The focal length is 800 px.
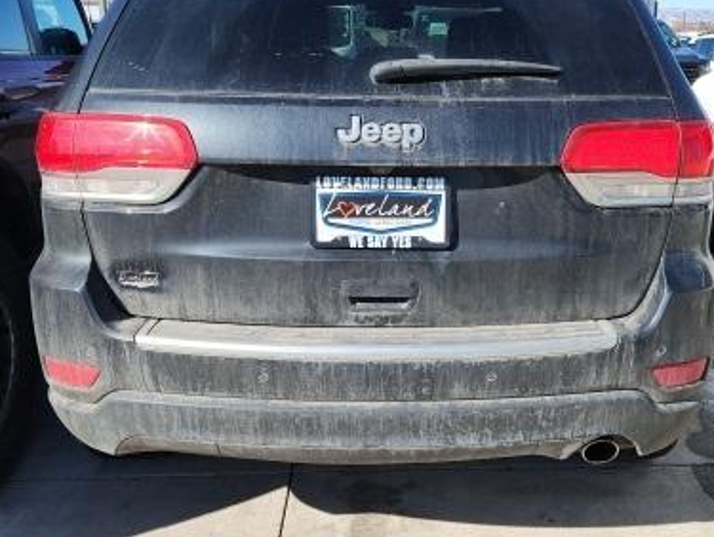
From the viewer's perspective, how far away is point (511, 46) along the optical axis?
2044mm

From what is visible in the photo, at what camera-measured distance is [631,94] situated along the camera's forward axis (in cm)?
198

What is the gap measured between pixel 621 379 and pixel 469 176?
655 millimetres

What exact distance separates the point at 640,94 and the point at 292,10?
0.95 meters

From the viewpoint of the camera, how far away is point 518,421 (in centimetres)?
201

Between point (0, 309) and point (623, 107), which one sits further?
point (0, 309)

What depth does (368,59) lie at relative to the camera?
6.64 ft

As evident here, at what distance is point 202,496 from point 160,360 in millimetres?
995

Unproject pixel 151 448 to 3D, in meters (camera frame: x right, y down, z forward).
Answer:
(-0.53, 0.46, 2.18)

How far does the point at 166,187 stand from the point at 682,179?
51.7 inches

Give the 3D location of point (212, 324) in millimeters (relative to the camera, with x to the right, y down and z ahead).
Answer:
(-364, 139, 2082)

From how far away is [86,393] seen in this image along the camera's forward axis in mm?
2141

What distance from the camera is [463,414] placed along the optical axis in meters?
2.00

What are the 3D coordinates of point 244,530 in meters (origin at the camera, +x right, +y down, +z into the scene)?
(-0.35, 0.83, 2.66)

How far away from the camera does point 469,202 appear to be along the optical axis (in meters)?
1.98

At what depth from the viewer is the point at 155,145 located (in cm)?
199

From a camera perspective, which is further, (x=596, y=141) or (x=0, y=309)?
(x=0, y=309)

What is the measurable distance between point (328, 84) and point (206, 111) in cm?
31

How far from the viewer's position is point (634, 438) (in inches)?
82.2

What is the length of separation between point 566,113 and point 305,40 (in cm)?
70
